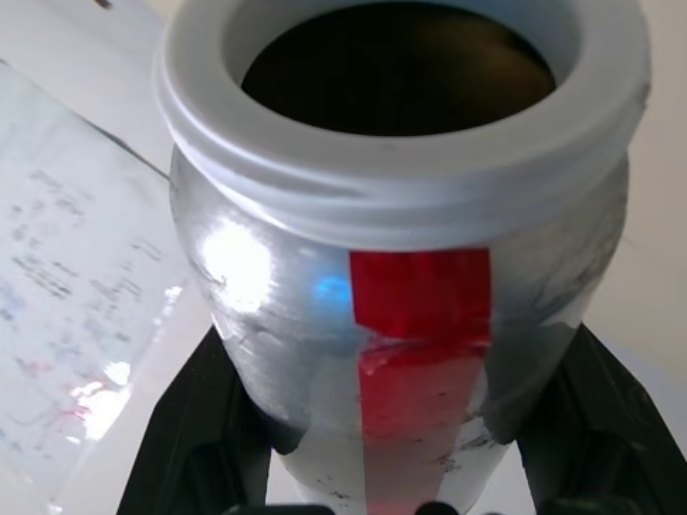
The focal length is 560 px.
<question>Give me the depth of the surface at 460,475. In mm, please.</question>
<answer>About 90 mm from the camera.</answer>
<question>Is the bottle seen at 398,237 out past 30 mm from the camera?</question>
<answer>Yep.</answer>
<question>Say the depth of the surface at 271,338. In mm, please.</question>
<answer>It's 64 mm away.</answer>
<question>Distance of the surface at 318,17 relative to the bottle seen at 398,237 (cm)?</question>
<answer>Best guess: 3.7 cm.</answer>
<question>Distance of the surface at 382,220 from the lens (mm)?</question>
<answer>51 mm from the camera.</answer>
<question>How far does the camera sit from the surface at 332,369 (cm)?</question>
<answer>The camera is 6.3 cm from the surface at 332,369.</answer>
